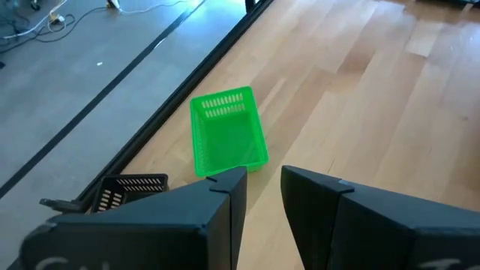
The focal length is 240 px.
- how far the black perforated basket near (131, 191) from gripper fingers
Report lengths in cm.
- Roughly 35.6 centimeters.
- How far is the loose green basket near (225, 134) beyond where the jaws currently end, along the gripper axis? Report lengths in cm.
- Roughly 32.4 centimeters.
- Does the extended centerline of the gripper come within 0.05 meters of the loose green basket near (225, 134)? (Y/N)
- N.
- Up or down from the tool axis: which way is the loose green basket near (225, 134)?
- Down.
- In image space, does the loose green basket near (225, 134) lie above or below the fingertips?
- Above.
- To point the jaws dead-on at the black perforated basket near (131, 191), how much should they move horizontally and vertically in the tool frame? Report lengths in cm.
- 19.4 centimeters to the left, 16.6 centimeters down.
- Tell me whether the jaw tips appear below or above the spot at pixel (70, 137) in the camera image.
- Below.
